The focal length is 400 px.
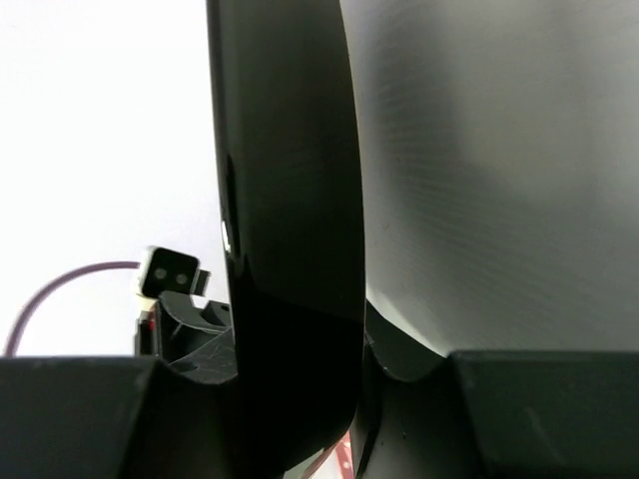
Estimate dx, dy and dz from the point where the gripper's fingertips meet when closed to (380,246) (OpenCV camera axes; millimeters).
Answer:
(32, -16, 45)

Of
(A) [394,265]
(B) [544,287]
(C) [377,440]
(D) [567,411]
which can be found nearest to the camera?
(D) [567,411]

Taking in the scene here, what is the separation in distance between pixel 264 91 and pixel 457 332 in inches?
4.33

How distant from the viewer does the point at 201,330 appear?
243 mm

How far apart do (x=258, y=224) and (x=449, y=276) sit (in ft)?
0.293

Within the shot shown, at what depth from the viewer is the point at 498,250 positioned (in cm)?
10.4

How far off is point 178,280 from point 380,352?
274mm

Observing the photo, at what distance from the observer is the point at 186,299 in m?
0.291

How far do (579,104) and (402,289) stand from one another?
0.119 m

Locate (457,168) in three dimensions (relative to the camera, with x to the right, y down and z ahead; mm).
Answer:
(41, -20, 114)

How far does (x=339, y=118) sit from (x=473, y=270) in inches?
2.87

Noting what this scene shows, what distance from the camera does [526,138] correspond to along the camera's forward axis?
8.5cm

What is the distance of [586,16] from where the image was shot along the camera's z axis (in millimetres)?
66

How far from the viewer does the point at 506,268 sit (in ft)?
0.336

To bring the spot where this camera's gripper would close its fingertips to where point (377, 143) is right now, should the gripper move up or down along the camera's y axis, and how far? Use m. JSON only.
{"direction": "up", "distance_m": 0.061}

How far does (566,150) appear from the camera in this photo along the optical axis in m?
0.076

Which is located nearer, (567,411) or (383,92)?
(567,411)

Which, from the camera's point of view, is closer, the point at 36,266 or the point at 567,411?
the point at 567,411

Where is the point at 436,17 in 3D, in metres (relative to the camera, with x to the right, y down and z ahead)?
(0.033, -0.060, 0.106)

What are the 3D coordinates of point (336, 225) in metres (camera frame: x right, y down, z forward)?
(0.004, -0.002, 0.071)

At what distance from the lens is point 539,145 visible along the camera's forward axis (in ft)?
0.269

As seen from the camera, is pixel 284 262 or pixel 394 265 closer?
pixel 284 262

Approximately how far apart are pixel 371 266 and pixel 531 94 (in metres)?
0.144

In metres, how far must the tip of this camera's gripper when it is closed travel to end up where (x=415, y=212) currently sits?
0.048

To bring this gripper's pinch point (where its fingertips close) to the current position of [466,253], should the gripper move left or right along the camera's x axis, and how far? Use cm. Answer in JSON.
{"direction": "right", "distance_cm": 4.6}

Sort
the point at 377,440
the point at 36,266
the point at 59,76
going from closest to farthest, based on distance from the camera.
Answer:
the point at 377,440
the point at 59,76
the point at 36,266

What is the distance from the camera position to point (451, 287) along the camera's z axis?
0.440 feet
